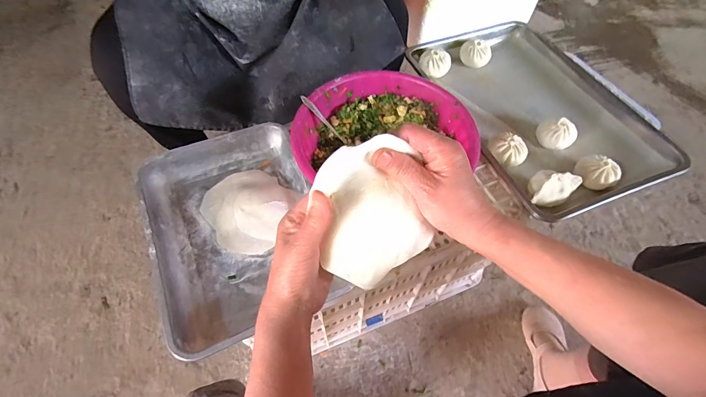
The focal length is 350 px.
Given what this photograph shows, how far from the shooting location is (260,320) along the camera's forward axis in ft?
1.004

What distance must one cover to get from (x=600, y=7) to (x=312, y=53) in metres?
2.293

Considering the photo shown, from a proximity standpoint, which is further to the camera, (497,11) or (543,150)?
(497,11)

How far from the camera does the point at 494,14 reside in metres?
1.503

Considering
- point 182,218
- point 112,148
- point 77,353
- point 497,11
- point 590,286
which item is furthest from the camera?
point 497,11

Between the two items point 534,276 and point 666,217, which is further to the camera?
point 666,217

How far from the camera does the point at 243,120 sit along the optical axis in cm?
90.7

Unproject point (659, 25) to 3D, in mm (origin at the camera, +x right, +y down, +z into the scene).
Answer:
(1632, -921, 1885)

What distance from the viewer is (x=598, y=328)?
0.293m

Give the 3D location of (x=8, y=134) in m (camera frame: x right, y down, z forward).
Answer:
(-1.135, -0.210, 1.169)

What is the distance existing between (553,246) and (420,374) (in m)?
0.612

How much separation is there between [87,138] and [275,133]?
0.842 metres

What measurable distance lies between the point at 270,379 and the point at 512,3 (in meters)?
1.741

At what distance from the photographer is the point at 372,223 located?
0.322 m

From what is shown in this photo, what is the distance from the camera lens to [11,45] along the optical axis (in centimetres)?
145.5

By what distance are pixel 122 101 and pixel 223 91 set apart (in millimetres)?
219

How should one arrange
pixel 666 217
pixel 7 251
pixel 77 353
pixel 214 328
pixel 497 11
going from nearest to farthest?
pixel 214 328, pixel 77 353, pixel 7 251, pixel 666 217, pixel 497 11

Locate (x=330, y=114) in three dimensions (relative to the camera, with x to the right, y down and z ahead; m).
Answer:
(-0.046, -0.172, 0.730)

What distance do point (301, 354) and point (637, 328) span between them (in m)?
0.270

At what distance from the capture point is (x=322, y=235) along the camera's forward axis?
0.303 metres

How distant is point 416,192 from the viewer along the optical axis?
0.314 m

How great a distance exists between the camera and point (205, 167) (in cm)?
71.0

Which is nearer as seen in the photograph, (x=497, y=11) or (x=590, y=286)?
(x=590, y=286)
